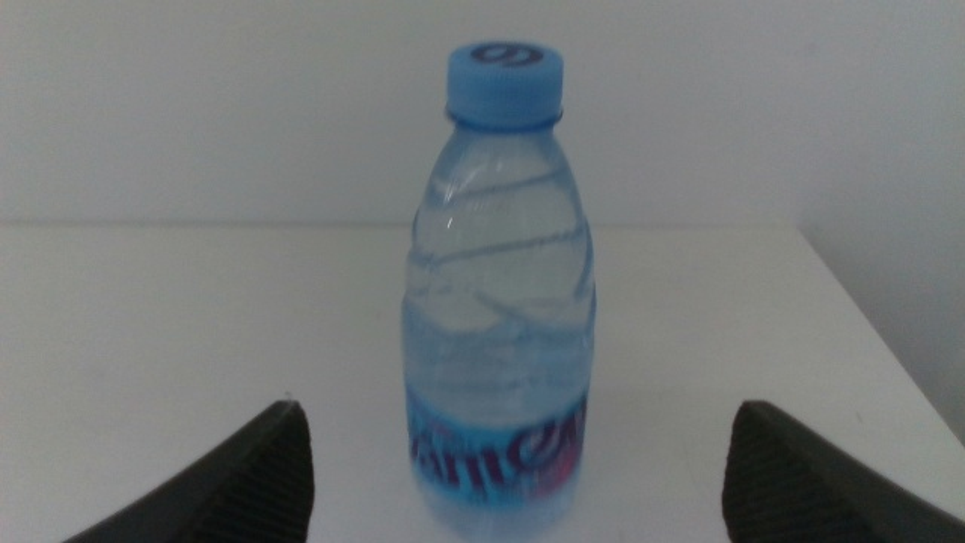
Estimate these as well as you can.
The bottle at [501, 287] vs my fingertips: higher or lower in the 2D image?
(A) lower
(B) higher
(B)
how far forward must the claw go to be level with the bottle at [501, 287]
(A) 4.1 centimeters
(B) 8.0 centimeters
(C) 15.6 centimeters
(B)
